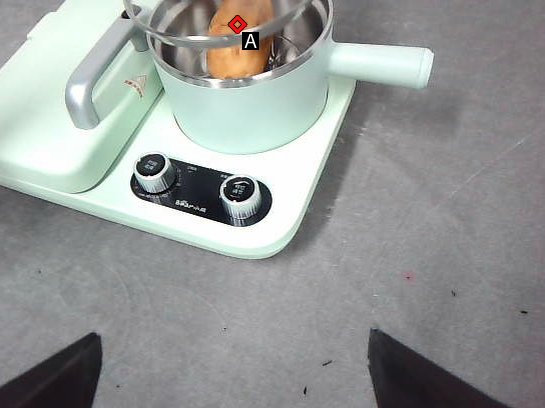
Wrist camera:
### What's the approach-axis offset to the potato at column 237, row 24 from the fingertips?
0.317 m

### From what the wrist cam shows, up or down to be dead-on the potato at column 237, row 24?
up

